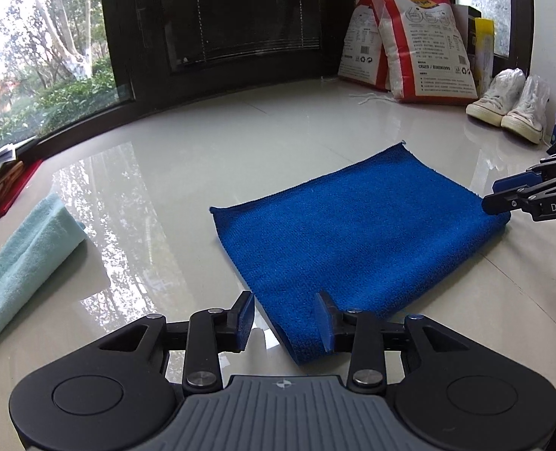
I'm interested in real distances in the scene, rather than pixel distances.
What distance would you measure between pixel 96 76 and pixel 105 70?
31 mm

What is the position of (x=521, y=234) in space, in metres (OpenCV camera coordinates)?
(0.247, 0.008, 0.210)

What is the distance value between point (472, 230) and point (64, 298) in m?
0.37

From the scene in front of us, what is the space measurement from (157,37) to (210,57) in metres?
0.17

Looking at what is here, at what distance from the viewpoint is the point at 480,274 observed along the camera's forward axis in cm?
18.4

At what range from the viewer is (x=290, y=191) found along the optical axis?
0.950ft

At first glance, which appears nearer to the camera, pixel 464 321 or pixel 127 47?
pixel 464 321

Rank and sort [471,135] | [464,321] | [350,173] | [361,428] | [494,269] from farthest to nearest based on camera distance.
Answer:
[471,135], [350,173], [494,269], [464,321], [361,428]

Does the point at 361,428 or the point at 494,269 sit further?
the point at 494,269

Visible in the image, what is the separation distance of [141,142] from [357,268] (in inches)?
19.59

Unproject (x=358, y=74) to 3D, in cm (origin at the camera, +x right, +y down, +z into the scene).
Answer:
(22.5, -42.9, 70.1)

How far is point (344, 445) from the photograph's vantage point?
0.04 meters

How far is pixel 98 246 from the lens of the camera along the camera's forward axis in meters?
0.26

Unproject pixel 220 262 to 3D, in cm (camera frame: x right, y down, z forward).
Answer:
(-4.7, 3.0, 22.8)

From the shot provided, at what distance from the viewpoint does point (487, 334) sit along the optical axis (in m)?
0.14

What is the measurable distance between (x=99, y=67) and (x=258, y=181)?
69.1 cm

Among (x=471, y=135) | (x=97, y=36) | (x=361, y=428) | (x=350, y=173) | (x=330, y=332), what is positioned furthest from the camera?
(x=97, y=36)

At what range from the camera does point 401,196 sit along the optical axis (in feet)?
0.88

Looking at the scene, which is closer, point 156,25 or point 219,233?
point 219,233

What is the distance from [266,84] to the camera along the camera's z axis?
2.603 feet

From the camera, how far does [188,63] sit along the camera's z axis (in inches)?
26.85

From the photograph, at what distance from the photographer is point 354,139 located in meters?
0.41
